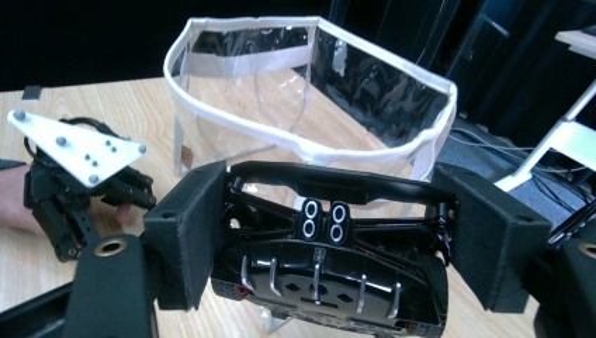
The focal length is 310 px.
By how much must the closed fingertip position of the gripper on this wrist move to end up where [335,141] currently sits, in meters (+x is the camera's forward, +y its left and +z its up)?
(0.441, -0.059, 0.055)

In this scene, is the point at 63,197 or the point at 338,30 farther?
the point at 338,30

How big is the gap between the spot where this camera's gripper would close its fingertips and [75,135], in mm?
220

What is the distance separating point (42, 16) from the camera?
1.006m

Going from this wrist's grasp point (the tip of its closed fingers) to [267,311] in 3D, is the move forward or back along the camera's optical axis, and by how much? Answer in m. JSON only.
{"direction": "forward", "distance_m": 0.187}

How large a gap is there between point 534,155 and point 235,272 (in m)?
1.811

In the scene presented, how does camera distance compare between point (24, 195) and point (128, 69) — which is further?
point (128, 69)

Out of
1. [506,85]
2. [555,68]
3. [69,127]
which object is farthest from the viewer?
[506,85]

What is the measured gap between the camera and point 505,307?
0.244 feet

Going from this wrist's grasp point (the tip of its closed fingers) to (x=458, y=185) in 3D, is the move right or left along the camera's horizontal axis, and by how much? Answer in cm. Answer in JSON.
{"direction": "right", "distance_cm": 3.7}

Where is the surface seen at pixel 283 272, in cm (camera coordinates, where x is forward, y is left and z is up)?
(8.2, 0.4, -2.8)

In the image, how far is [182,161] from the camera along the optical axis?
1.330 feet

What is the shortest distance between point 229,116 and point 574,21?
2.005 meters

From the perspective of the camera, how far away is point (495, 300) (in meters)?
0.074

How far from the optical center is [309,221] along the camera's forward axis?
0.084m

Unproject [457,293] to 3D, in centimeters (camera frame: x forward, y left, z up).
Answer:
(35.4, -18.6, -14.5)

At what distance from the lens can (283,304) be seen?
9.0 centimetres

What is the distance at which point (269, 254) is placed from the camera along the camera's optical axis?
8.5cm

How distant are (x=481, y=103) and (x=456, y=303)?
1.931 metres

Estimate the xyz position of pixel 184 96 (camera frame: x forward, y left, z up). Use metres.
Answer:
(0.198, 0.073, 0.047)

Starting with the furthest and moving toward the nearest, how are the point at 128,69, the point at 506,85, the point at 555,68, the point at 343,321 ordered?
the point at 506,85 → the point at 555,68 → the point at 128,69 → the point at 343,321

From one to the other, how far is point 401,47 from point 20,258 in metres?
1.509

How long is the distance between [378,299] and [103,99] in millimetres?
598

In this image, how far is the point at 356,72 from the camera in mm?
389

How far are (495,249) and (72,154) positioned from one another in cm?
27.0

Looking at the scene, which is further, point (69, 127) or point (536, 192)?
point (536, 192)

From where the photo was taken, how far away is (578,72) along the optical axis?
4.953ft
